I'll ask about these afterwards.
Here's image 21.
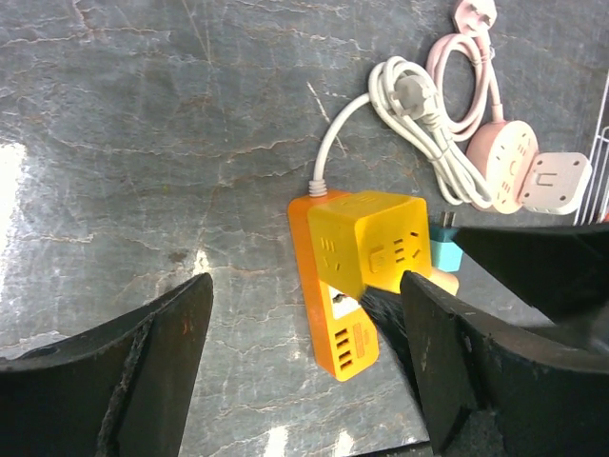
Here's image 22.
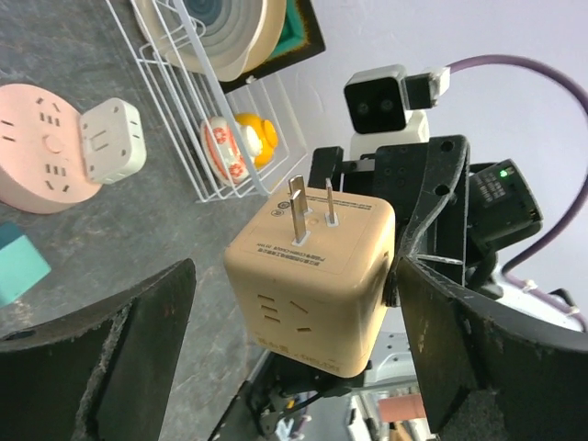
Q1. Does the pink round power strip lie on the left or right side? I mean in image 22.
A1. Left

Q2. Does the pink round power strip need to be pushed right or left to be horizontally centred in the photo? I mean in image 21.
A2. Left

